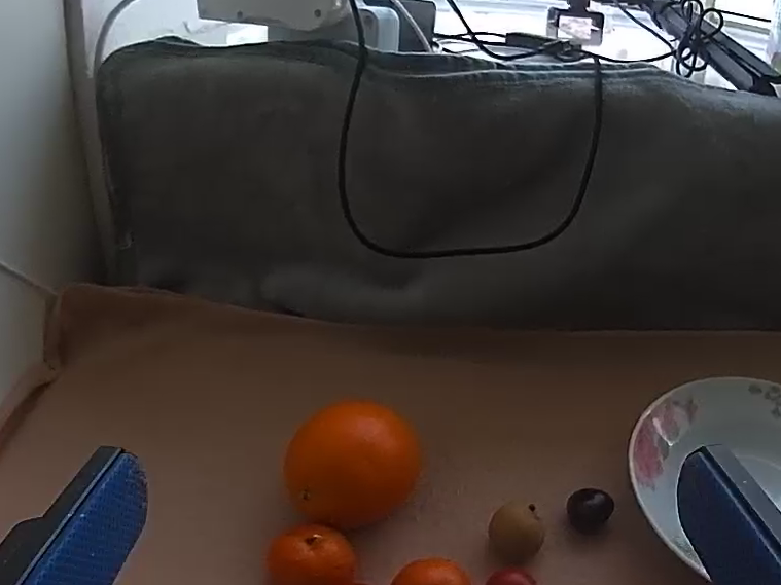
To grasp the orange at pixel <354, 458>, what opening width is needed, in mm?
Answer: ~70 millimetres
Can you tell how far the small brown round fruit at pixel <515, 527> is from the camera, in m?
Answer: ~0.288 metres
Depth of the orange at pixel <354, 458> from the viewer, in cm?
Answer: ~29.1 centimetres
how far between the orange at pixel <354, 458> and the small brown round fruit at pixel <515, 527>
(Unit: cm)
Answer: ~8.6 centimetres
